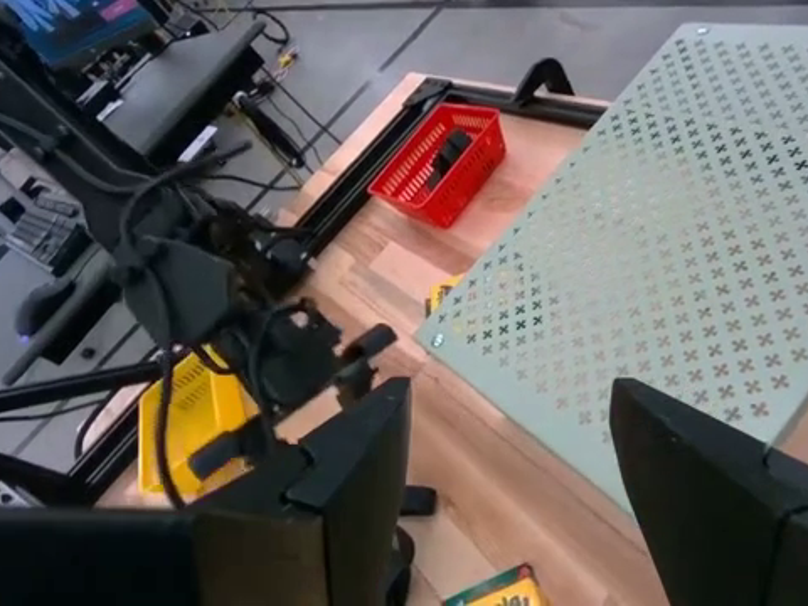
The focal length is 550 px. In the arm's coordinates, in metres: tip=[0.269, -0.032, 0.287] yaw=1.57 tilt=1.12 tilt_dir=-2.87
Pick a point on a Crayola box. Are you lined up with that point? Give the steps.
Crayola box: pixel (517, 583)
Going straight down, the gripper lands at: (688, 579)
Gap right in the picture ≈ -0.123 m
Gap up in the picture ≈ 0.033 m
Picture right, in the arm's axes = (cos(yaw), sin(yaw)) = (cos(1.57), sin(1.57)) = (0.001, 1.000)
Picture up, in the arm's axes = (-sin(yaw), cos(yaw)) = (-1.000, 0.001)
Move = gap right · picture right + gap up · picture up = -0.123 · (0.001, 1.000) + 0.033 · (-1.000, 0.001) = (-0.033, -0.123) m
Target = tip + move = (0.269, -0.032) + (-0.033, -0.123) = (0.236, -0.155) m
Distance to move = √((-0.033)² + (-0.123)²) = 0.127 m
Lined up (within 0.02 m)? 0.127 ≥ 0.02, so no
